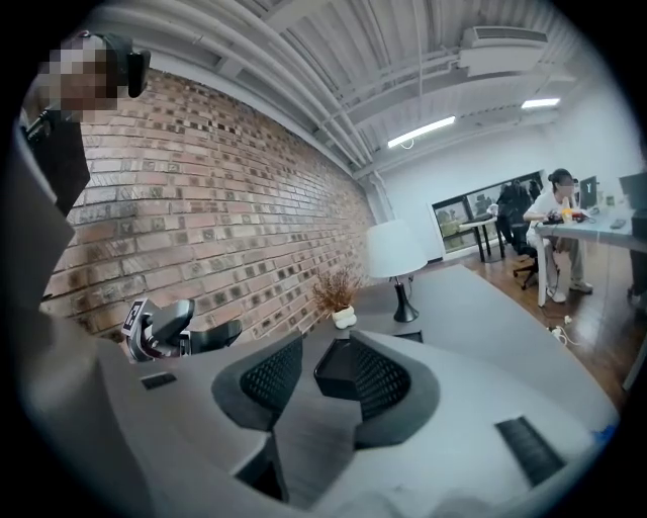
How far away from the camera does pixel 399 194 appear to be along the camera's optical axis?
3.116 meters

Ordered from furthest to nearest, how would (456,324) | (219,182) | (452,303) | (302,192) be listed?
(302,192), (219,182), (452,303), (456,324)

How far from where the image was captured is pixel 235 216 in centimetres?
61.6

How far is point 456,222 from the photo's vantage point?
8.894ft

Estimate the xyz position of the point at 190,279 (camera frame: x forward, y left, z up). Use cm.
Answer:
(41.0, 45.0, -7.9)

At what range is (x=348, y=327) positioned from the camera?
0.610 metres

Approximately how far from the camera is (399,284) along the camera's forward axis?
0.518 meters

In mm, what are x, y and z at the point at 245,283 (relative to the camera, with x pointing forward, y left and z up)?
(584, 330, -114)

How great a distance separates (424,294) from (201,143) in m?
1.285

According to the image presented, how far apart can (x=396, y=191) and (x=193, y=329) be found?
3.853m

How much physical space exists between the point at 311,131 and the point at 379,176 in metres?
1.688

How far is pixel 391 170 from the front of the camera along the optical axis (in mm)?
3064

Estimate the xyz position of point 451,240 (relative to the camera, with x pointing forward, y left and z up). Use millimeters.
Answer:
(2862, -2879, 365)

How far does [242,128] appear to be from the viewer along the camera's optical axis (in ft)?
2.431

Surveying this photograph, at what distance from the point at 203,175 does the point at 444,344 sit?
3.443 ft

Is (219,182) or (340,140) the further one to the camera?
(340,140)

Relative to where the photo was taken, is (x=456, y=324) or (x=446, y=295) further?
(x=446, y=295)

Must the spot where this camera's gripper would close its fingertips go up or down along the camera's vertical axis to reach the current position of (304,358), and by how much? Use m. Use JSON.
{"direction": "down", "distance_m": 0.311}

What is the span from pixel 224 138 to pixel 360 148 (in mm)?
2390

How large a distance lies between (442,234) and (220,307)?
3985mm

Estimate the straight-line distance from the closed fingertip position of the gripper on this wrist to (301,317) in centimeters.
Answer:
75.2

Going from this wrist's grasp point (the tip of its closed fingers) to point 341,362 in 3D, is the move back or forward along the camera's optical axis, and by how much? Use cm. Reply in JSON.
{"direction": "forward", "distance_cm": 21.3}

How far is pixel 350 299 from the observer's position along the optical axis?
60.6cm

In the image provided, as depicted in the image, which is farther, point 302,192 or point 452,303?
point 302,192

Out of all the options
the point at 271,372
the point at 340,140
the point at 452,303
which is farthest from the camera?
the point at 340,140

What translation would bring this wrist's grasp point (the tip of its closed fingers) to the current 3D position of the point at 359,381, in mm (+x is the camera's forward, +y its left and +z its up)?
(-13, -33, -41)

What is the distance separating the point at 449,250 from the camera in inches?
115.37
